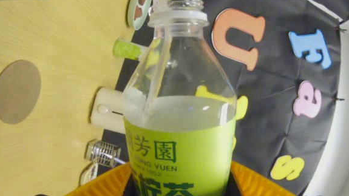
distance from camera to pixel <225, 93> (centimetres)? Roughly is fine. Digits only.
9

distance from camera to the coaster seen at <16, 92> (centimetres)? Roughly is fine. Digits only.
23

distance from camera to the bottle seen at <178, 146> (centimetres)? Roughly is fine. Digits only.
9

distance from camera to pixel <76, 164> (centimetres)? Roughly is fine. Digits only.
58

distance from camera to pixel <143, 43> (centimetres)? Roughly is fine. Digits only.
83

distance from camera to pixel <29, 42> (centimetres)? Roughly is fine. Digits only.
23

